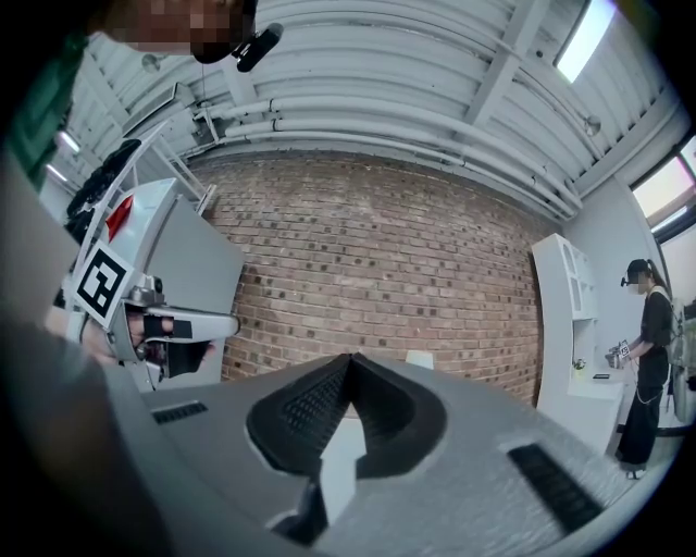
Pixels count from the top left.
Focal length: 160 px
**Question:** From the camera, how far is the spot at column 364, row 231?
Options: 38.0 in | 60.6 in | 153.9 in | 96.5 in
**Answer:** 38.0 in

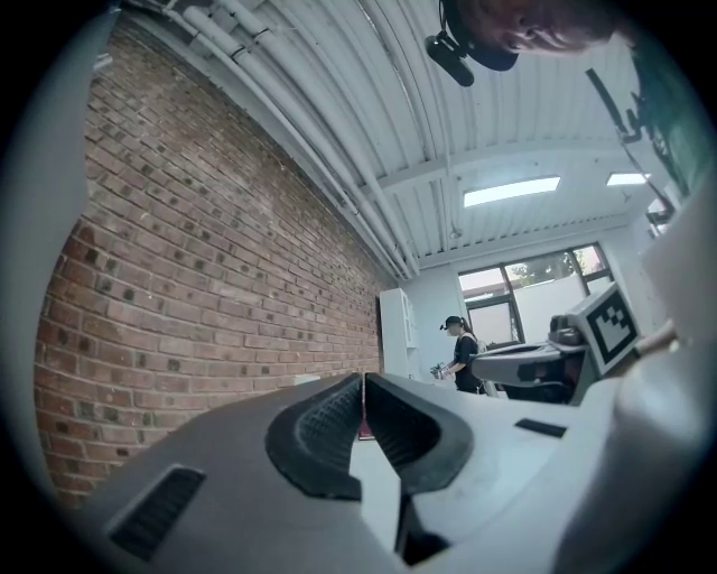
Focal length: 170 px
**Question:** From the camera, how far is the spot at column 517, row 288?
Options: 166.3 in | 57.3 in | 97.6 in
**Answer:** 97.6 in

